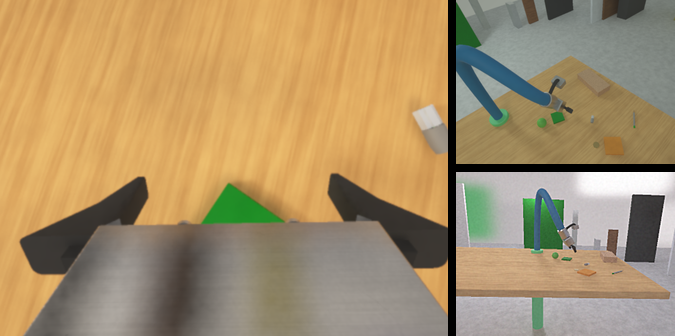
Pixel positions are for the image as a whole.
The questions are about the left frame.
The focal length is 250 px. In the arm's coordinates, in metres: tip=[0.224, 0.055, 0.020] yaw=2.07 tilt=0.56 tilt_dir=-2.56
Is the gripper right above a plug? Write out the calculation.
Plug: at (433, 130)
Going straight down, the gripper lands at: (242, 182)
Gap right in the picture ≈ 0.135 m
Gap up in the picture ≈ 0.033 m
Picture right, in the arm's axes = (cos(yaw), sin(yaw)) = (cos(2.07), sin(2.07)) = (-0.479, 0.878)
Picture up, in the arm's axes = (-sin(yaw), cos(yaw)) = (-0.878, -0.479)
Move = gap right × picture right + gap up × picture up = 0.135 × (-0.479, 0.878) + 0.033 × (-0.878, -0.479) = (-0.094, 0.103) m
New position = tip + move = (0.224, 0.055) + (-0.094, 0.103) = (0.130, 0.158) m
Length of the move = √((-0.094)² + 0.103²) = 0.139 m
Lined up (within 0.02 m)? 0.139 ≥ 0.02, so no
